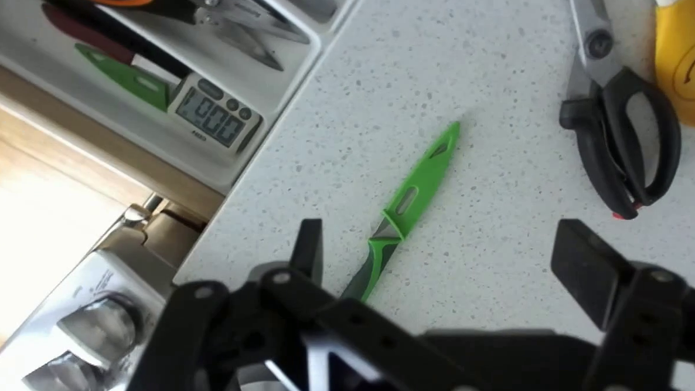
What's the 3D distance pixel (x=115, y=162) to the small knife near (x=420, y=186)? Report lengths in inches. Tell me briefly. Estimated: 10.9 in.
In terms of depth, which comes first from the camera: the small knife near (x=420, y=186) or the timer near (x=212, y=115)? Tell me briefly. Going with the small knife.
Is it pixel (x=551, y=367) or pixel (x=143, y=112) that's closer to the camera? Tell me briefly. pixel (x=551, y=367)
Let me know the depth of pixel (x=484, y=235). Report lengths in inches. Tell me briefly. The depth is 14.3 in.
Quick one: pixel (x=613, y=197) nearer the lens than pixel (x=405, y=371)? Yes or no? no
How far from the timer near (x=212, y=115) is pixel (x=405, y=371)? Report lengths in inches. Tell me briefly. 16.7 in or so.
